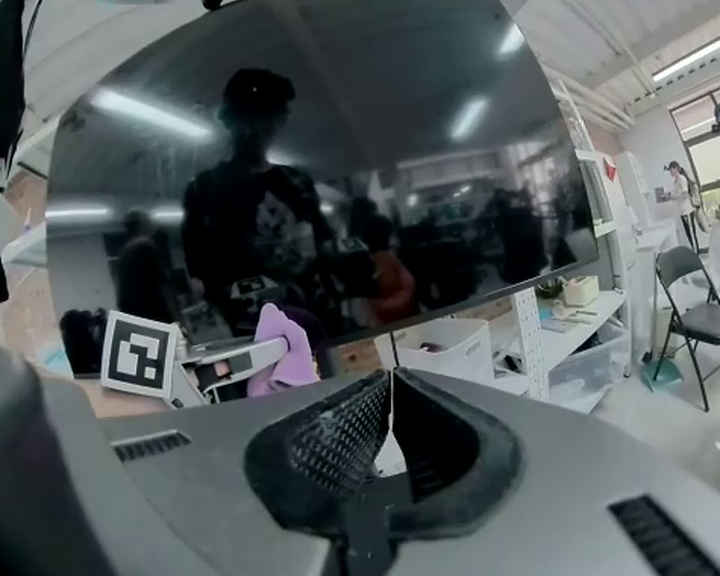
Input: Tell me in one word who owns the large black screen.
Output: Unknown
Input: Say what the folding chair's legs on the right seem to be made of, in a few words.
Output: Metal, it seems
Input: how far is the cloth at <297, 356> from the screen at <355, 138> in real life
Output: 29.9 cm
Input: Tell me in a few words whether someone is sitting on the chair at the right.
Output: No, it's empty
